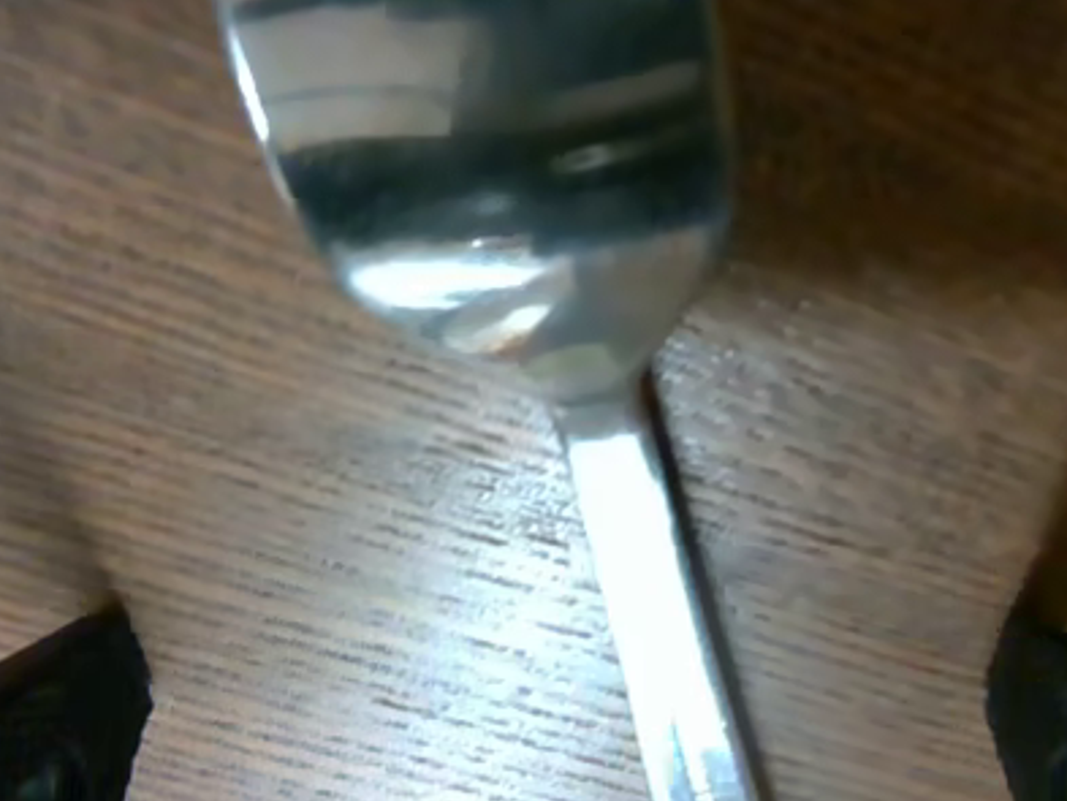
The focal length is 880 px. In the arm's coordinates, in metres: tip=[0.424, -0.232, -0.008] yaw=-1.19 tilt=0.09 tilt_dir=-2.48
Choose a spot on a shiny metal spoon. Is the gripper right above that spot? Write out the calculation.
Shiny metal spoon: pixel (484, 96)
Going straight down, the gripper lands at: (554, 651)
Offset right in the image ≈ -0.005 m
Offset up in the image ≈ 0.062 m
Image right, in the arm's axes = (cos(yaw), sin(yaw)) = (cos(-1.19), sin(-1.19)) = (0.372, -0.928)
Image up, in the arm's axes = (-sin(yaw), cos(yaw)) = (0.928, 0.372)
Move = offset right × image right + offset up × image up = -0.005 × (0.372, -0.928) + 0.062 × (0.928, 0.372) = (0.056, 0.028) m
Target = tip + move = (0.424, -0.232) + (0.056, 0.028) = (0.480, -0.204) m
Length of the move = √(0.056² + 0.028²) = 0.063 m
Lined up (within 0.02 m)? 0.063 ≥ 0.02, so no
